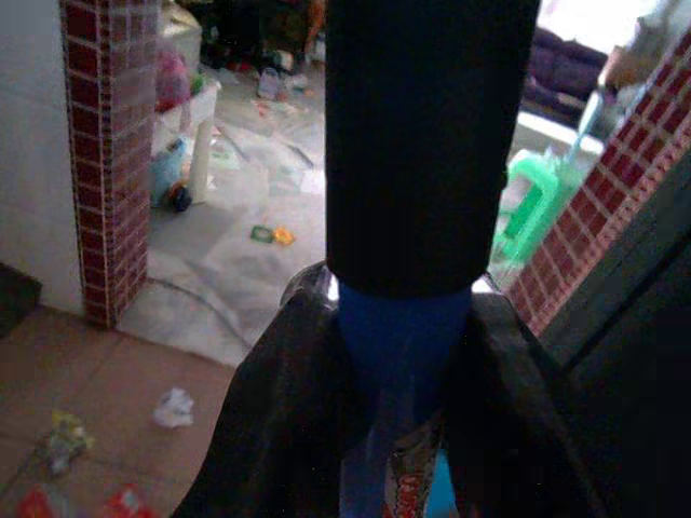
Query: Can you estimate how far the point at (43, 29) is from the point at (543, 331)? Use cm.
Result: 102.1 cm.
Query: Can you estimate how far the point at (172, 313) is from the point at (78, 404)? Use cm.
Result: 28.1 cm.
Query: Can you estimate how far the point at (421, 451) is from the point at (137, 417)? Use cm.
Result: 92.9 cm.
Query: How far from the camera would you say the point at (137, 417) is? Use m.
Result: 0.857 m.
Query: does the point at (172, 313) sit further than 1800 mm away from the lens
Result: No.
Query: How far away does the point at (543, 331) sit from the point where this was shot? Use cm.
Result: 90.1 cm.
